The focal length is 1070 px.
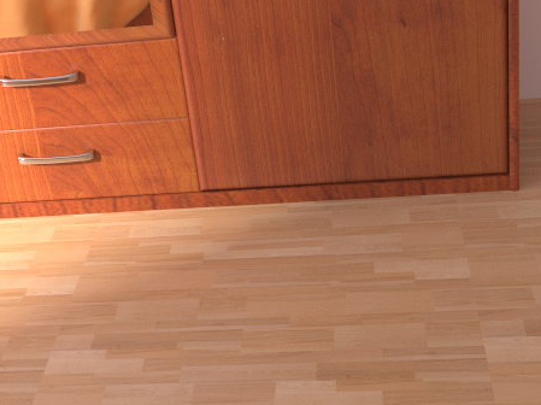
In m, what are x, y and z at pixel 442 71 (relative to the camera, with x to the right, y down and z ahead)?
(0.36, -0.28, 2.29)

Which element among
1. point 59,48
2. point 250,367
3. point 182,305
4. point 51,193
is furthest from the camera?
point 51,193

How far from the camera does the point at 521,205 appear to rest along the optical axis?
237 cm

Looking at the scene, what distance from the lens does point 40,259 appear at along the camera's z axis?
7.77 ft

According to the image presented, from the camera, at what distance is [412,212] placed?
2.39 m

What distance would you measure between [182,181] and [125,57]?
13.0 inches

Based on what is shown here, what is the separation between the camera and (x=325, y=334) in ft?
6.71

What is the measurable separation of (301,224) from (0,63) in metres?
0.76

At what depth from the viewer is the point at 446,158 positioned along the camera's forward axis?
2401mm

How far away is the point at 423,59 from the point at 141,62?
0.61 meters

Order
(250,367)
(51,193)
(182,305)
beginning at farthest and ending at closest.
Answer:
(51,193)
(182,305)
(250,367)

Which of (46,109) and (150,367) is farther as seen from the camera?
(46,109)

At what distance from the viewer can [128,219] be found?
2.48 metres

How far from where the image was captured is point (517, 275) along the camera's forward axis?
7.07ft

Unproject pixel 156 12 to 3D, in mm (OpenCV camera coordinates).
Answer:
(-244, -406, 2258)

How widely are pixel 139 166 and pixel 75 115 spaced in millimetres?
192

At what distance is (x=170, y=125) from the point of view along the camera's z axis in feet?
7.88

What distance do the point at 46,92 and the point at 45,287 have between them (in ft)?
1.46

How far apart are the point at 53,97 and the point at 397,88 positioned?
76 centimetres

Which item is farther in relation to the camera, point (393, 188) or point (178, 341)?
point (393, 188)

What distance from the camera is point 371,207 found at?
2.43 metres

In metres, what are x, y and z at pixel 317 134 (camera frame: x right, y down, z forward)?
(0.10, -0.15, 2.39)

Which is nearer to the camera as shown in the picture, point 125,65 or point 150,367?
point 150,367
